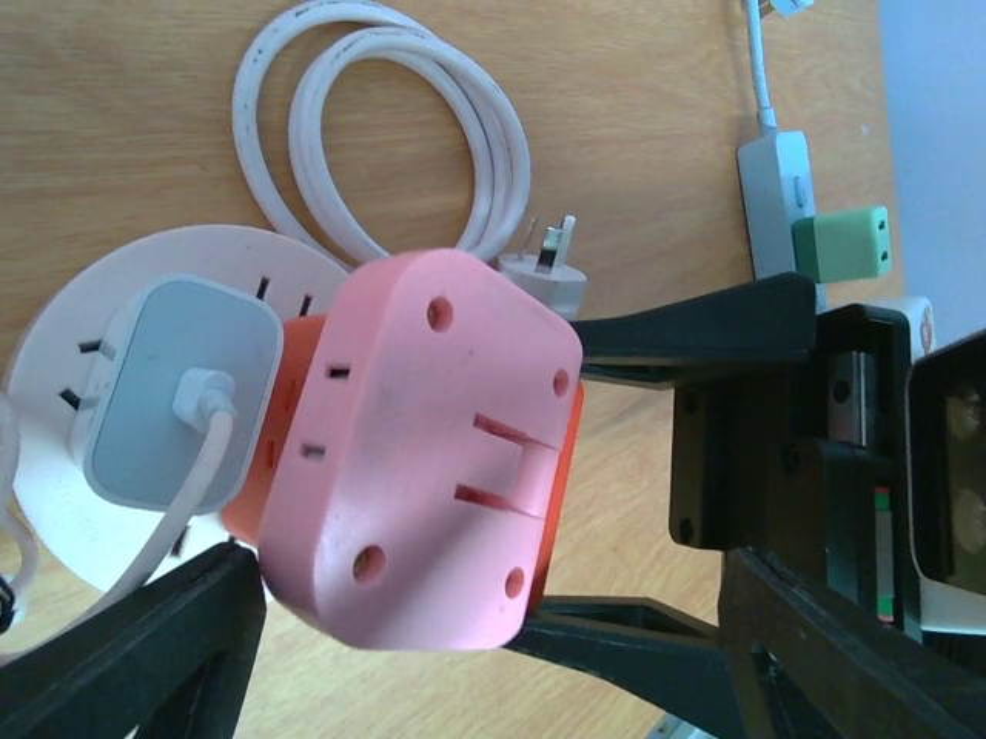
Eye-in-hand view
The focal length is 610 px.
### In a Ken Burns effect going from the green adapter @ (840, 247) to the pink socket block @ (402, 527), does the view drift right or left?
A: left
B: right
A

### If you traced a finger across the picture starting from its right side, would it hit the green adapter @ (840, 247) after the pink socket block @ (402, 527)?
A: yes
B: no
B

